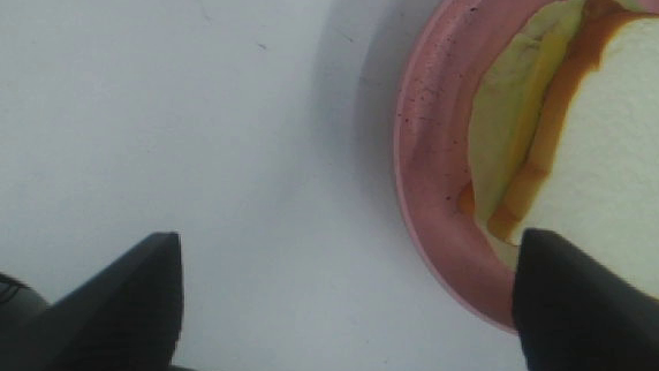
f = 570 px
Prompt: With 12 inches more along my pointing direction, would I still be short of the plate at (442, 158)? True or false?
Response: false

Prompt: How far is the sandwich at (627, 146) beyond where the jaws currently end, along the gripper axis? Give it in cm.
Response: 15.3

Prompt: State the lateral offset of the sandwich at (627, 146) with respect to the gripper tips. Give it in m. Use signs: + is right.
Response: 0.137

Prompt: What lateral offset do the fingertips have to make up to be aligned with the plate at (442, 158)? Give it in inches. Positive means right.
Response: 2.1

